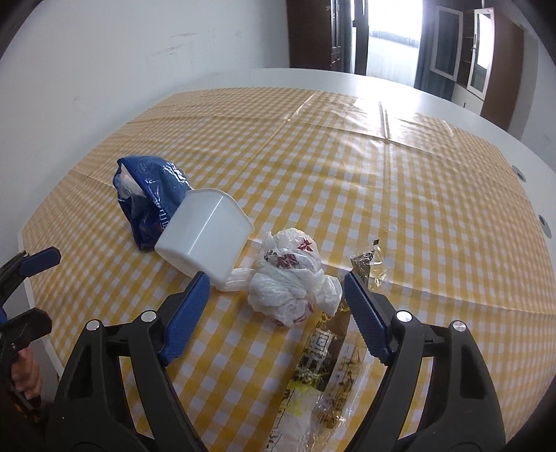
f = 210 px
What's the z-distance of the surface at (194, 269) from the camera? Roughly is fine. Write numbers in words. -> six inches
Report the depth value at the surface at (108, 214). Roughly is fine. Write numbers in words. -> ten inches
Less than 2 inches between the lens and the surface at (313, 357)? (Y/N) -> N
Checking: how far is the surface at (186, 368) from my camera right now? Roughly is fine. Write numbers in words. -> five inches
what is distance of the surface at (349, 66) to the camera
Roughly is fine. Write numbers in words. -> ninety-one inches
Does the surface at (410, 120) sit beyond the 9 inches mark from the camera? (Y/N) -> Y
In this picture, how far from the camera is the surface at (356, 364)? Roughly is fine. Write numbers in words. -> five inches
